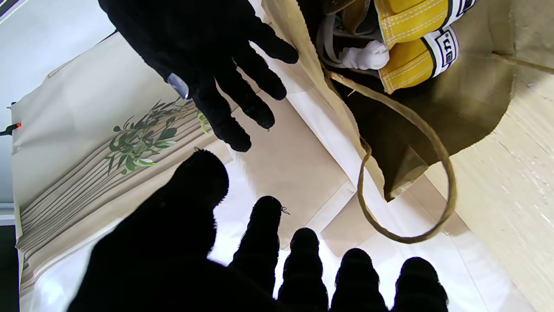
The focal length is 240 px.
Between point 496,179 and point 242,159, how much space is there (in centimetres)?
50.9

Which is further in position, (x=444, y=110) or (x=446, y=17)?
(x=444, y=110)

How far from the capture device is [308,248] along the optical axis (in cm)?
12.3

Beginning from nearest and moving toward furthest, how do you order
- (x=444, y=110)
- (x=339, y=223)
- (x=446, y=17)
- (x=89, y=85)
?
(x=446, y=17) → (x=444, y=110) → (x=339, y=223) → (x=89, y=85)

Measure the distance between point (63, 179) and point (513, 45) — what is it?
1.098 m

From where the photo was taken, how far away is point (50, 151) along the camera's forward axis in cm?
85.6

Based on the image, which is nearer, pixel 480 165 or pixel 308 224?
pixel 480 165

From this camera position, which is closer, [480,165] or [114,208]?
[480,165]

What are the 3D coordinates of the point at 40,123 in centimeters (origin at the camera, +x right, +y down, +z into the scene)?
(-95.9, -14.3, 93.2)

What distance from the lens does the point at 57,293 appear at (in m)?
0.640

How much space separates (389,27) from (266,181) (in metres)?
0.469

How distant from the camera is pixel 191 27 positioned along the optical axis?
19.7 centimetres

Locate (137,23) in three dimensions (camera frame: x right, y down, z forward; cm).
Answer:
(-10.1, -9.7, 16.6)

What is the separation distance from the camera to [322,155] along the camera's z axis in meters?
0.598

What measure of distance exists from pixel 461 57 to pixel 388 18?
0.082 meters

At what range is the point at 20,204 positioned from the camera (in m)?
0.806

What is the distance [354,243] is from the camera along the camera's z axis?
0.533m

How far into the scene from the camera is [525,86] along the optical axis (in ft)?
0.535

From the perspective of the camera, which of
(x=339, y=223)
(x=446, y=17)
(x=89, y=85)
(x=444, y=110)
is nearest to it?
(x=446, y=17)

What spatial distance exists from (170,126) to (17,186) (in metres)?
0.656

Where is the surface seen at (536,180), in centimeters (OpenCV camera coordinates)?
(22.0, 1.8, 19.8)

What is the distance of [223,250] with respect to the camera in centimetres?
58.5

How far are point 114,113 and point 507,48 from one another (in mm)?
1014
